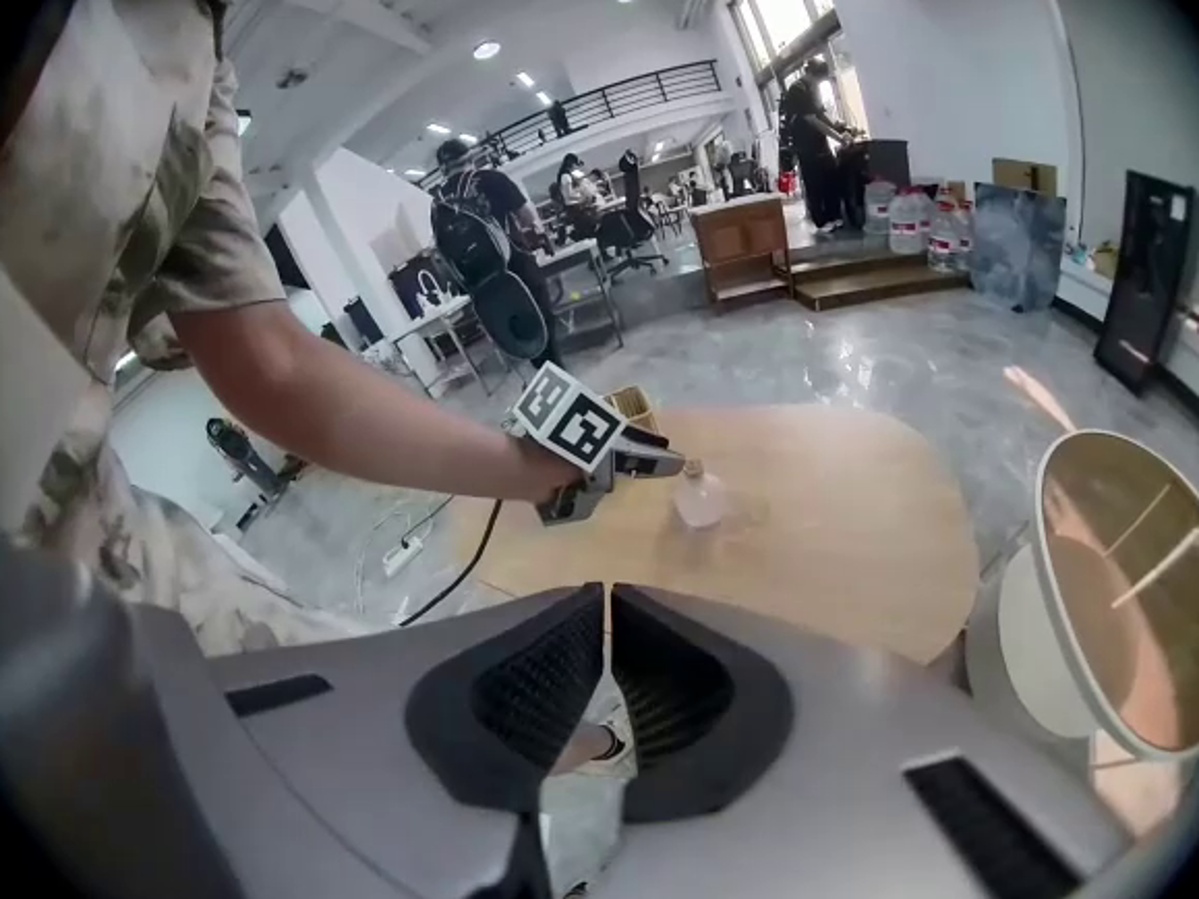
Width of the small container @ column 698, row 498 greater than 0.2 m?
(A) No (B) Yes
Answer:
(A)
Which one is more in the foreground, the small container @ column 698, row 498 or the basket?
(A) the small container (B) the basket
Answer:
(A)
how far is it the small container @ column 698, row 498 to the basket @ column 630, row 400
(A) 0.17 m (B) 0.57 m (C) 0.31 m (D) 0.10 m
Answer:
(C)
